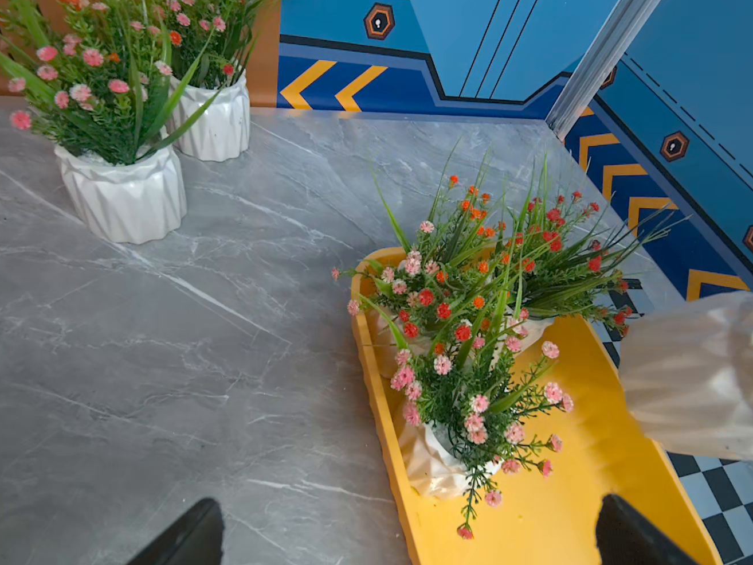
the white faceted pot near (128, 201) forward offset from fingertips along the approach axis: 10in
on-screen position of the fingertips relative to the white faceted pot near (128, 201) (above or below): below
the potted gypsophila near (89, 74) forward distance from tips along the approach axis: 9in
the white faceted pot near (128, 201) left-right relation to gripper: left
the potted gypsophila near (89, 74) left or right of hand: left
